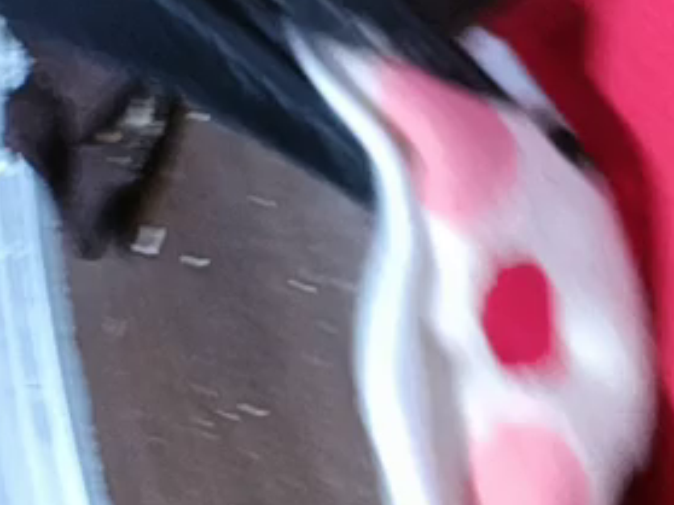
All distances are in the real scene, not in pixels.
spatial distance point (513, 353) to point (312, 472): 2.9 inches
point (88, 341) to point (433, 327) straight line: 6.2 inches
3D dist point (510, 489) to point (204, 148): 4.8 inches
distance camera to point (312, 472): 5.7 inches
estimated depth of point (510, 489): 3.0 inches
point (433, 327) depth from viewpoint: 3.2 inches
